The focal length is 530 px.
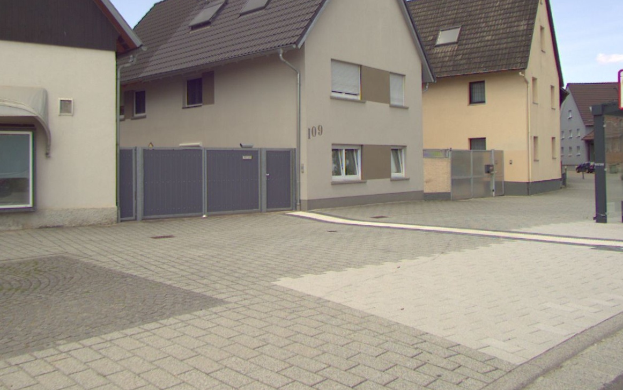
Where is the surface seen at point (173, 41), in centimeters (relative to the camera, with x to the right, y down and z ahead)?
(-538, -580, 1999)

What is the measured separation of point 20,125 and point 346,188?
984cm

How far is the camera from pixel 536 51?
84.4ft

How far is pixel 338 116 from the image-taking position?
16.6 metres

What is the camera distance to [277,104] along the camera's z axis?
1614 cm

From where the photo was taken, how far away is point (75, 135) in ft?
37.6

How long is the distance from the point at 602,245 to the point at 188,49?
1424 centimetres

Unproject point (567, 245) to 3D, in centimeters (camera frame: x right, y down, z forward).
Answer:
(380, 71, 877)

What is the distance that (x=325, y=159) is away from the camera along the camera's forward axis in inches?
637

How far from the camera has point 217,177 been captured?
14178 millimetres

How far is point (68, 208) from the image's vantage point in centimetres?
1137

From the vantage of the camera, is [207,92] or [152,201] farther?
[207,92]

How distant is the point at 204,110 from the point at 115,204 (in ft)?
22.7

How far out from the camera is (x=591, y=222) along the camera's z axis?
12.1 m

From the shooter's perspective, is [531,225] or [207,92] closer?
[531,225]

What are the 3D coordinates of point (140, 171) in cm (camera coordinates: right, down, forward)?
(-423, -54, 1273)

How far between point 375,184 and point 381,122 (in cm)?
207

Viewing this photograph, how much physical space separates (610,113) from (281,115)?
26.7 feet

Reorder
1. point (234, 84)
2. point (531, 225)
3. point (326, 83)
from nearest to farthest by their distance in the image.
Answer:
point (531, 225) → point (326, 83) → point (234, 84)

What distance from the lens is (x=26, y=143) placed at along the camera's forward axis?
10648 mm

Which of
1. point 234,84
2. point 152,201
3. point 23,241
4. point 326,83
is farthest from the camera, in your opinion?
point 234,84

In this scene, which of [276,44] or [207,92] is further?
[207,92]

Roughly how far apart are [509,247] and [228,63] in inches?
449
